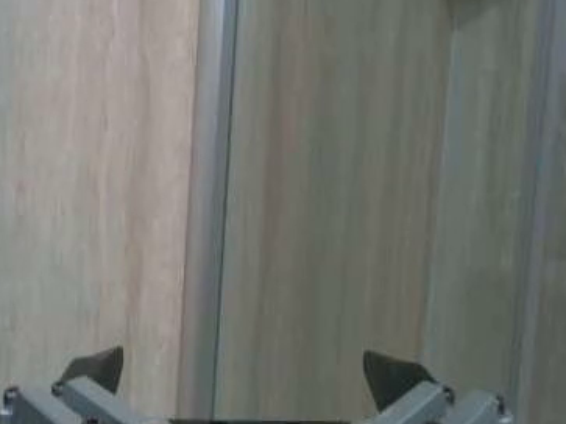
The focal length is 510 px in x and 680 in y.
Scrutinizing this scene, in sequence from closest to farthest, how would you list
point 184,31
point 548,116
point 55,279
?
point 548,116 < point 55,279 < point 184,31

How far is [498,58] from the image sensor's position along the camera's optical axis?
48.1cm

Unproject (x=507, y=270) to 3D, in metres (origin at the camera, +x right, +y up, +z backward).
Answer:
(0.199, -0.039, -0.479)

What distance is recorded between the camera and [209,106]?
0.654 meters

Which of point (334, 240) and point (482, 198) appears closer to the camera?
point (482, 198)

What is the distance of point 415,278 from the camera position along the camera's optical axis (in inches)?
20.79

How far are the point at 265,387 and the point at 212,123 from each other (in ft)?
0.847

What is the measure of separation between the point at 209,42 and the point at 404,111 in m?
0.264

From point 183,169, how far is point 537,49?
1.340 feet

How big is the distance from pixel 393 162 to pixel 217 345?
294 millimetres

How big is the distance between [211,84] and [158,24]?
8.9cm

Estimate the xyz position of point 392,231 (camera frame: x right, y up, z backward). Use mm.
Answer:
(112, -15, -541)

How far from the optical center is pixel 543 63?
0.460m

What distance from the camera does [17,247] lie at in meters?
0.501

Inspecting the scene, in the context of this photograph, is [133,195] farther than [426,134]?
Yes

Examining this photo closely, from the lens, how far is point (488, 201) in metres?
0.487

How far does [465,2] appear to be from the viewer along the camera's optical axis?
0.498 meters

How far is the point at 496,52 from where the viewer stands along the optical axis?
0.482 metres

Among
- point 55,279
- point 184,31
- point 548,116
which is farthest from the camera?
point 184,31

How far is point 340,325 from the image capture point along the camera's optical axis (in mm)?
573

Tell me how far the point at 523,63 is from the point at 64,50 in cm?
44.5

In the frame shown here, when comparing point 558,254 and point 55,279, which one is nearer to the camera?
point 558,254

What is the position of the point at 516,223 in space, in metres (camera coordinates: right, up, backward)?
(0.205, -0.007, -0.474)
